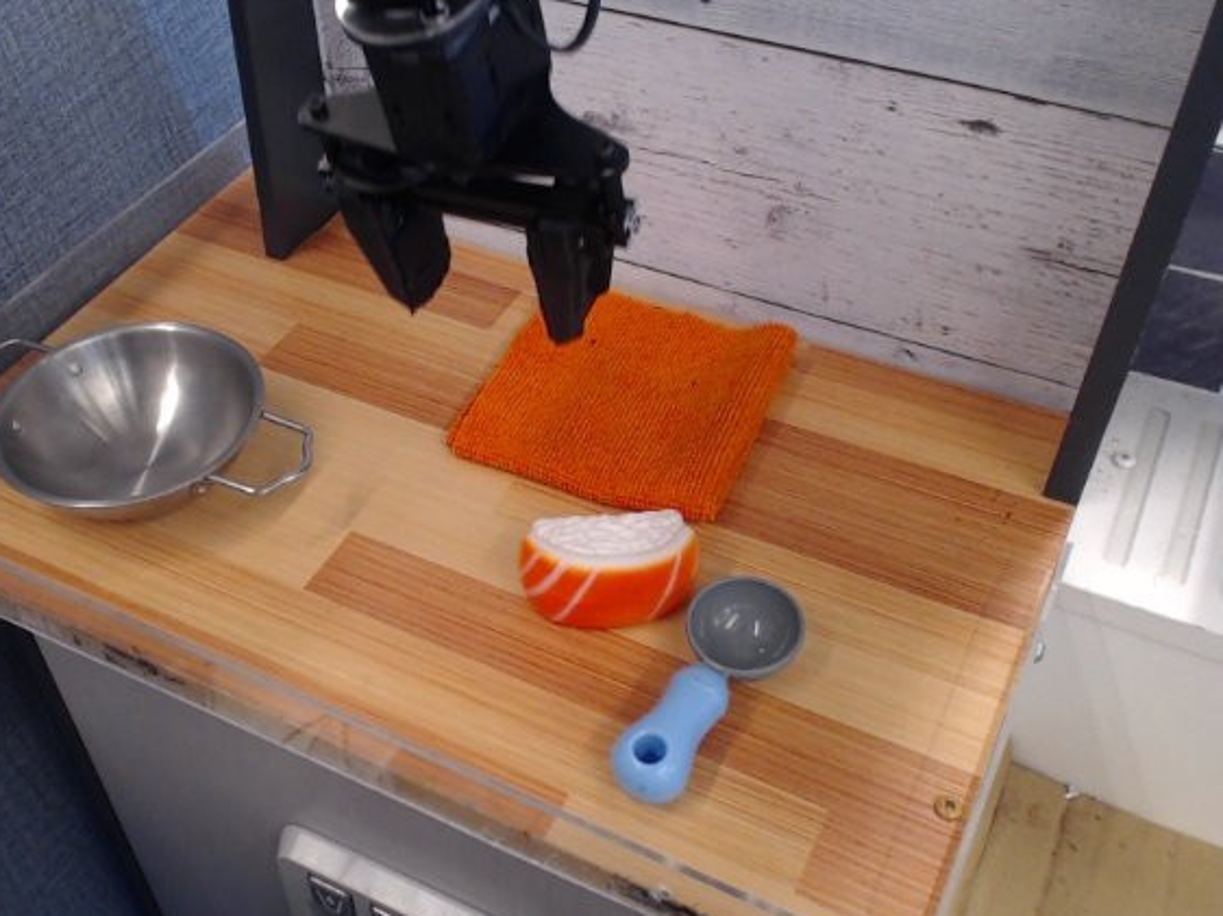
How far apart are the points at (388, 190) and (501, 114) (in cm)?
4.9
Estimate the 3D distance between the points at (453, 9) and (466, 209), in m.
0.072
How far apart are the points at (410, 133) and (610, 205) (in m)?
0.058
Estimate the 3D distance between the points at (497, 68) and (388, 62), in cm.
3.0
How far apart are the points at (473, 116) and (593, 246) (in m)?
0.052
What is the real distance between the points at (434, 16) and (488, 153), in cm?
4.4
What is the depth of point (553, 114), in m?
0.365
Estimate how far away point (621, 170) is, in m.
0.347
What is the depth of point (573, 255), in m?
0.365
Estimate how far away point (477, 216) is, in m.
0.384
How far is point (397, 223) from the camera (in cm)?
39.9
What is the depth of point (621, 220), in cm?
36.1
